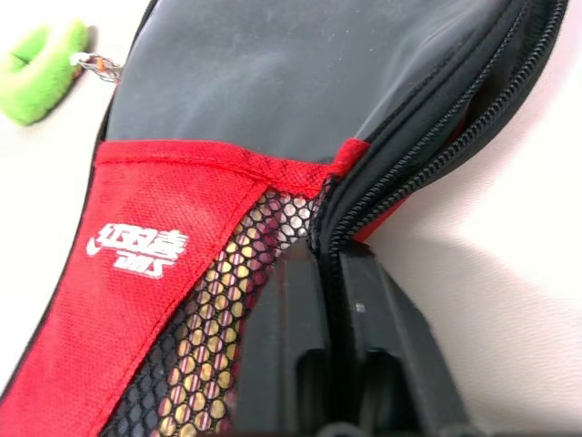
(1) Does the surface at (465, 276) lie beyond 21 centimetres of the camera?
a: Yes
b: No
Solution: b
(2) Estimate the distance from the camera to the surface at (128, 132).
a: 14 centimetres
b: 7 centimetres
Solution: a
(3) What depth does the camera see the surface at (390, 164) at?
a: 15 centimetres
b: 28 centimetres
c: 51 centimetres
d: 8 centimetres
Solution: d
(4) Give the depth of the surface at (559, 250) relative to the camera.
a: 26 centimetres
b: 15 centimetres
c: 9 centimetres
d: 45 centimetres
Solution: c
